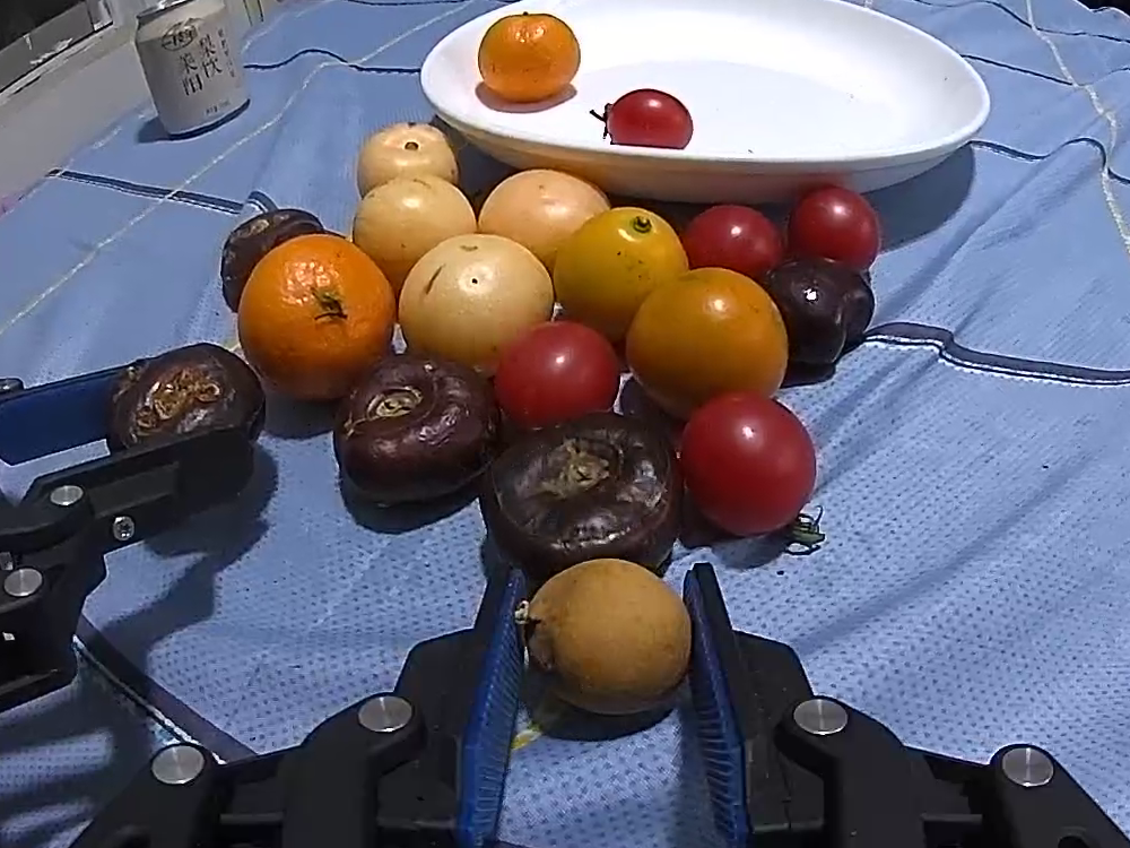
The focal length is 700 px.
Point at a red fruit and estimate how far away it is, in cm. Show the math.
Position in the image: (748, 451)
Edges: (747, 394), (747, 535)
Size in pixels = 535 - 394 = 141 px
Actual size ≈ 3.0 cm
Distance from the camera = focal length · actual size / size in pixels = 700 · 3.0 / 141 = 14.9 cm
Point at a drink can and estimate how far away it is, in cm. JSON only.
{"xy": [183, 33], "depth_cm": 31.8}
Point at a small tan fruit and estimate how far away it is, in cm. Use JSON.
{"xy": [610, 636], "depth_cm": 10.4}
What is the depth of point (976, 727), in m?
0.110
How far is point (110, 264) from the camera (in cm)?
26.2
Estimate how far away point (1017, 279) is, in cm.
21.0
